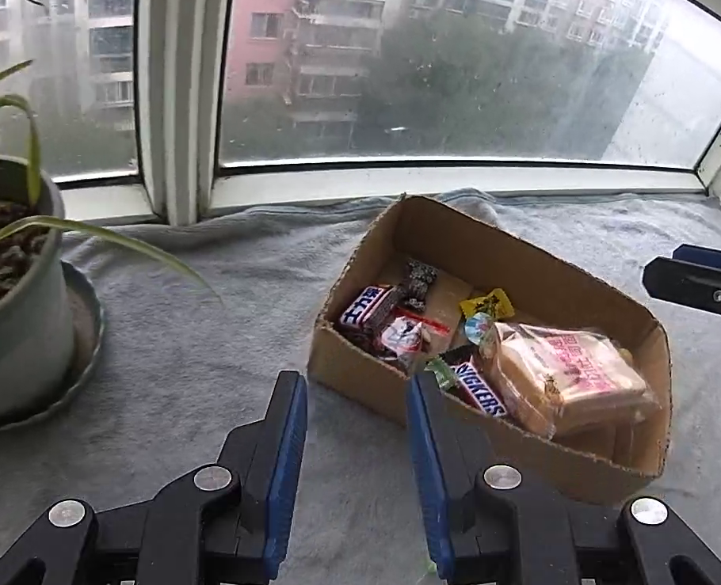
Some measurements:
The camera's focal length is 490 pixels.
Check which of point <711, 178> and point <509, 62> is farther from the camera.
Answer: Point <711, 178>
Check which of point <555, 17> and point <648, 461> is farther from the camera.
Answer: Point <555, 17>
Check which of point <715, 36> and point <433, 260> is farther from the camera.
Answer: Point <715, 36>
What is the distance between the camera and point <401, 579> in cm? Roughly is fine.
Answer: 25 centimetres
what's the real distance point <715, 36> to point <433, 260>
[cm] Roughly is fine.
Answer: 57 centimetres
